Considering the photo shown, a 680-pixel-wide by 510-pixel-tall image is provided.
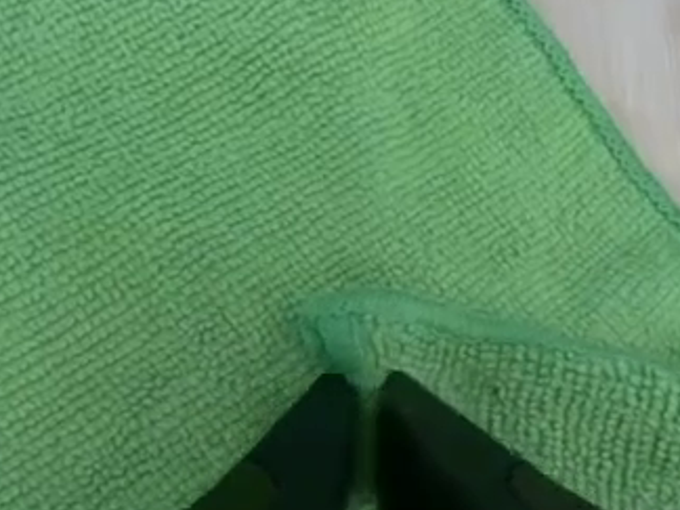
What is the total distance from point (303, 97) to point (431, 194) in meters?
0.03

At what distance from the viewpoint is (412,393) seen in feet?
0.31

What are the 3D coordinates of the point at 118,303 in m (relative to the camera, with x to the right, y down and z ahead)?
(-0.037, 0.008, 0.111)

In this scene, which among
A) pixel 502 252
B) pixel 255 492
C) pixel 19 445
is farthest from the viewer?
pixel 502 252

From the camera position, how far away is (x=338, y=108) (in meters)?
0.13

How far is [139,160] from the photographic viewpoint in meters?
0.12

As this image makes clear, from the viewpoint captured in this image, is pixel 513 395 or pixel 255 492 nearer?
pixel 255 492

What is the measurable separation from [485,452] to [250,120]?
7.4 centimetres

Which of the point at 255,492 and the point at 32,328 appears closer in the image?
the point at 255,492

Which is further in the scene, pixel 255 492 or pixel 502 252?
pixel 502 252

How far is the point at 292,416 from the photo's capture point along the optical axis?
84 millimetres

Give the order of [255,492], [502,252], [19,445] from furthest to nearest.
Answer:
[502,252] → [19,445] → [255,492]

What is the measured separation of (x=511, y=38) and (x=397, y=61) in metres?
0.03

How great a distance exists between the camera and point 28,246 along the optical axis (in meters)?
0.11

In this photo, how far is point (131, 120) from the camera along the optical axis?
4.64 inches

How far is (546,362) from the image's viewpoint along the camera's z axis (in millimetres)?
122

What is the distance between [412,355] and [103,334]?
53 mm

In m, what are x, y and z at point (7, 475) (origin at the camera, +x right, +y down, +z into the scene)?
(-0.052, 0.034, 0.101)

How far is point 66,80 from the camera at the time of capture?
0.382 ft

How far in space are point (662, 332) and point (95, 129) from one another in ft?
0.37

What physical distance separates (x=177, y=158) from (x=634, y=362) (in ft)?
0.29

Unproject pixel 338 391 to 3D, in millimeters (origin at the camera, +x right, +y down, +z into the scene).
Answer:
(0, 19, 94)

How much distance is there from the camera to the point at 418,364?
0.391 feet
